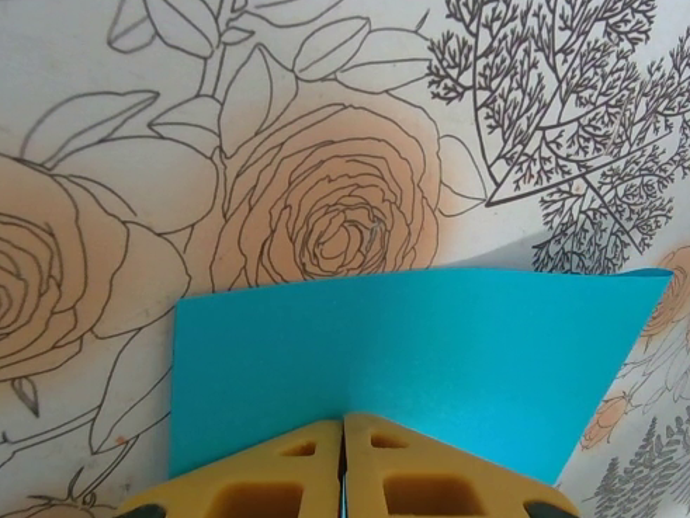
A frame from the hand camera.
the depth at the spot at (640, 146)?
Around 107mm.
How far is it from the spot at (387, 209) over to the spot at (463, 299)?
Around 22mm.
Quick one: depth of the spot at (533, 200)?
The camera is 96mm from the spot at (533, 200).
